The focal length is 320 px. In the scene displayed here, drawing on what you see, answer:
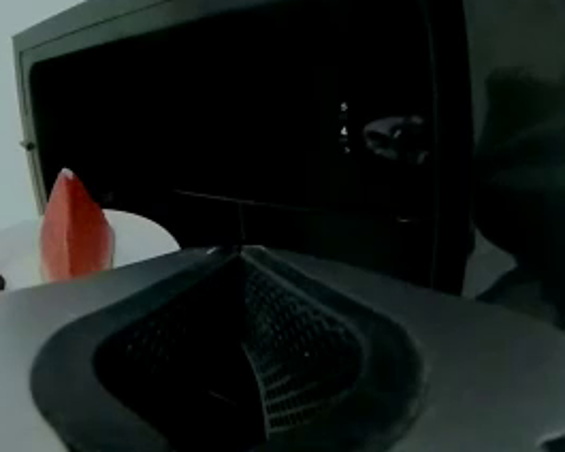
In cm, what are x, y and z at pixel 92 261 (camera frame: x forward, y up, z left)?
(18.4, -2.8, 11.1)

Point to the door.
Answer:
(557,69)

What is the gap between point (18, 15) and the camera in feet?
1.370

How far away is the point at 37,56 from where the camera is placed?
0.662 feet

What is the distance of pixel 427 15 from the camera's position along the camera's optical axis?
0.098 metres

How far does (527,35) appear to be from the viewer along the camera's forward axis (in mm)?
60

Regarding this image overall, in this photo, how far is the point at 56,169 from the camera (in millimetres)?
267

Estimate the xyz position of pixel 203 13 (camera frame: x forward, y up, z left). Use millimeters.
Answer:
(129, 100, 38)

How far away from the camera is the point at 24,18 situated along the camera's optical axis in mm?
427

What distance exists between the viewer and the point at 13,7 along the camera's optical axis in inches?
15.93

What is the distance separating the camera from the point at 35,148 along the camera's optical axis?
0.251 m
